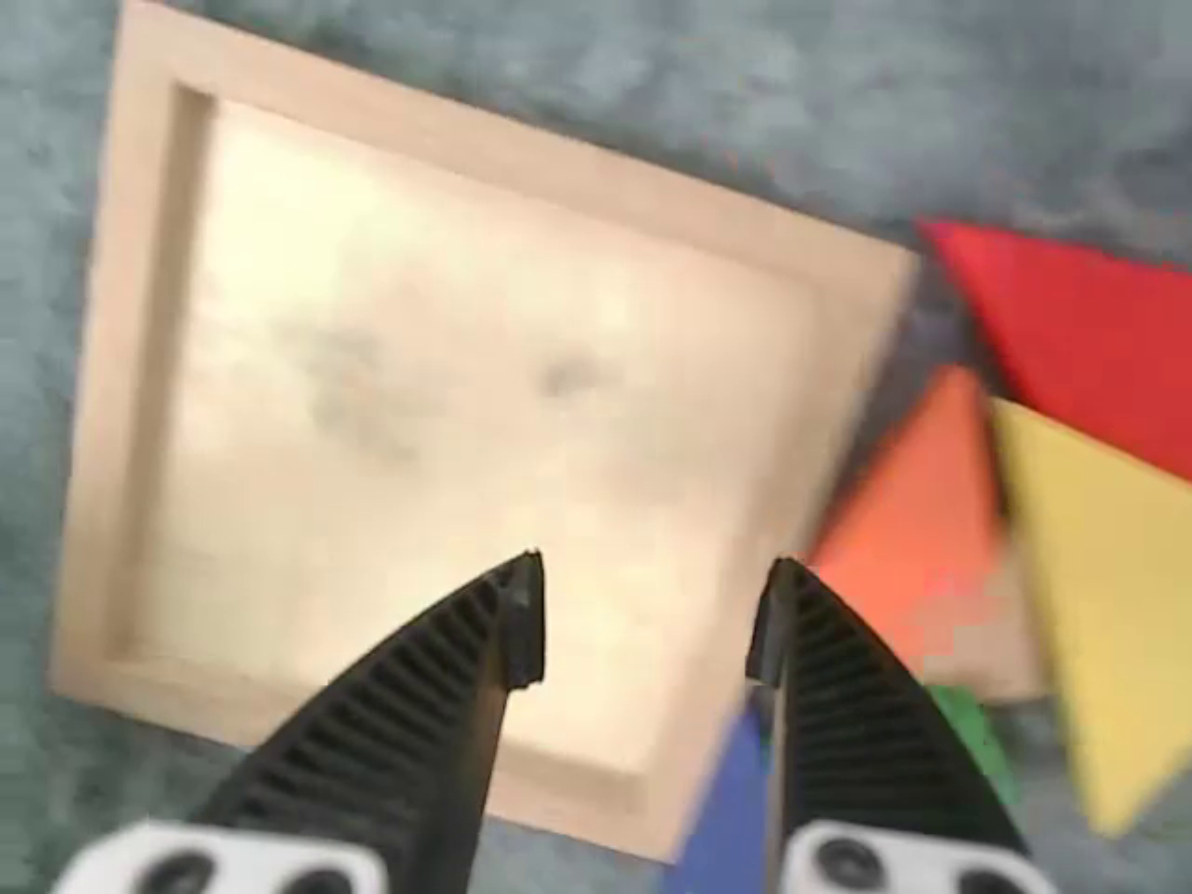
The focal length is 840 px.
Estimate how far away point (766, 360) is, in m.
0.15
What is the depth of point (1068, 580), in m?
0.15
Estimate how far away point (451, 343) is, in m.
0.15
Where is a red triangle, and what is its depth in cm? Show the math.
Pixel: (1081, 336)
Opposite edges: (1044, 411), (1082, 248)
Apparent size = √((1082 − 1044)² + (411 − 248)²) = 167 px
True size ≈ 2.7 cm
Depth = focal length × true size / apparent size = 840 × 2.7 / 167 = 13.6 cm
